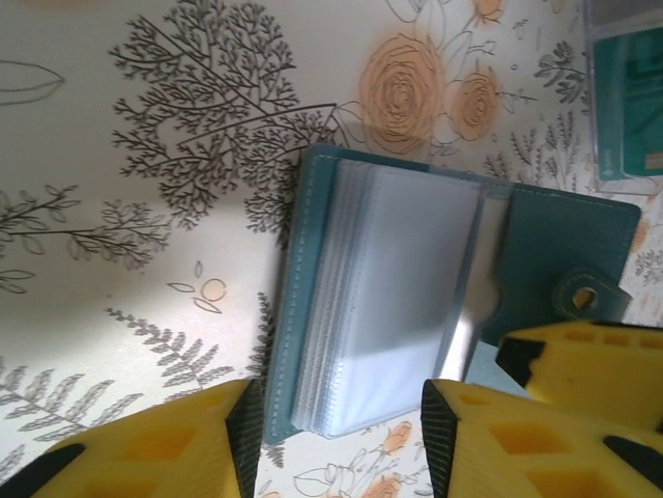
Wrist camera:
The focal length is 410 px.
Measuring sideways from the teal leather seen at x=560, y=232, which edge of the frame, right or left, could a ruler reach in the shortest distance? Right.
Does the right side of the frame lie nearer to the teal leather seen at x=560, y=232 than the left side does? Yes.
